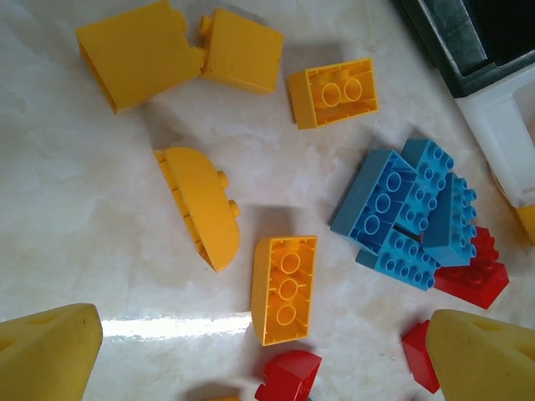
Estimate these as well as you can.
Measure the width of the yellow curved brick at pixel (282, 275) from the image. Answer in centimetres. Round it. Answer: Something like 4 cm.
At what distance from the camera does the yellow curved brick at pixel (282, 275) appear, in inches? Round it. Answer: It's 8 in away.
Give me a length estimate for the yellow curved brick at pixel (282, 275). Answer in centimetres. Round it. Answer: It's about 6 cm long.
